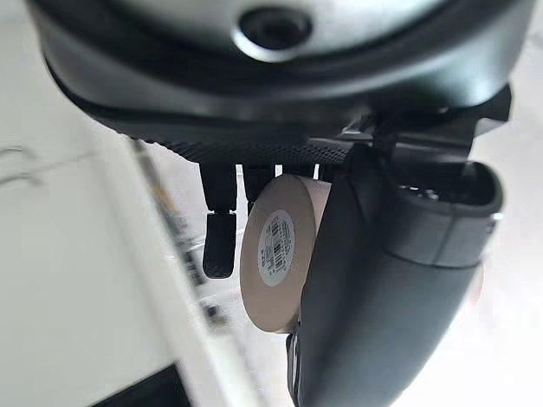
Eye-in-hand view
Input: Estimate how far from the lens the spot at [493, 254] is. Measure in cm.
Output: 59.3 cm
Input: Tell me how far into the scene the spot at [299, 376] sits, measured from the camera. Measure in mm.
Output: 78 mm
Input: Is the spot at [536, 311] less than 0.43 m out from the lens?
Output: no
